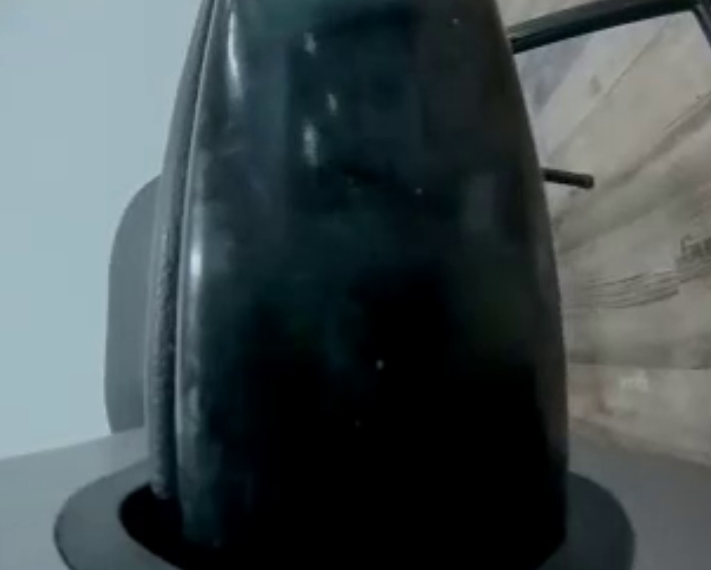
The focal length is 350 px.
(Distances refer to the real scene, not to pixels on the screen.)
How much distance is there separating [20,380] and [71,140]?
60.2 cm

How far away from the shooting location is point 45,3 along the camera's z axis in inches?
30.98

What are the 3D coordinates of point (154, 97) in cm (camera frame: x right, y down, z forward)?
(-49.4, -44.7, 71.2)

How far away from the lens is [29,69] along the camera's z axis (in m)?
0.742

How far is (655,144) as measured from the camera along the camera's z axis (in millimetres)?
399

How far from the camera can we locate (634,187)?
18.06 inches

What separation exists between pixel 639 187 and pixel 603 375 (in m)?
0.330

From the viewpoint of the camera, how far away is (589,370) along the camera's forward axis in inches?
23.99

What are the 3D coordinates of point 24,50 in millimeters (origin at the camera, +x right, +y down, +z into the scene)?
(-1132, -757, 756)

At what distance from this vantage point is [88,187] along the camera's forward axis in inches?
26.80

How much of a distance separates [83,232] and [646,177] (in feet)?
3.507

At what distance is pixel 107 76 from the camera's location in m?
0.727

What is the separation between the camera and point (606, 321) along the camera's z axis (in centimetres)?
56.2

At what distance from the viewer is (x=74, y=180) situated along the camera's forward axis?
0.685 meters

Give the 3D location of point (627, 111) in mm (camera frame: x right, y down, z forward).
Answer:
(430, -253, 438)
